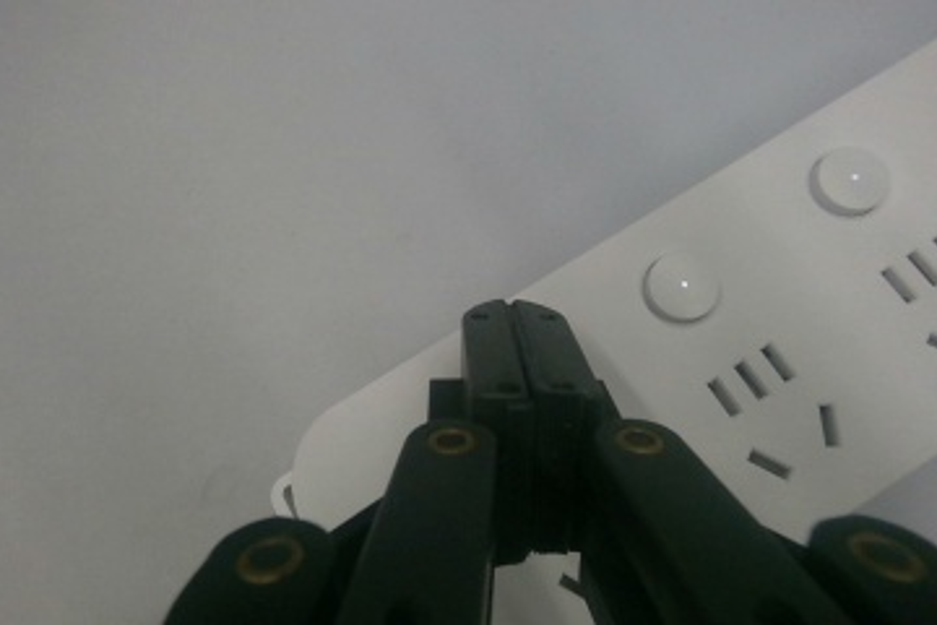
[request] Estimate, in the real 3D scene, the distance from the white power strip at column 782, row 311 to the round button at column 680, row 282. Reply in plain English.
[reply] The vector from the white power strip at column 782, row 311 to the round button at column 680, row 282 has a length of 2.0 cm.
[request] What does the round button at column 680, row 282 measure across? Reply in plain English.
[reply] The real width of the round button at column 680, row 282 is roughly 1.4 cm.
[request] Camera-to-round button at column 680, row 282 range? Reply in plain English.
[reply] The range from the camera to the round button at column 680, row 282 is 11.3 cm.
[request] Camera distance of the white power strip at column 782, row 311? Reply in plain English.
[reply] The camera is separated from the white power strip at column 782, row 311 by 11.1 cm.
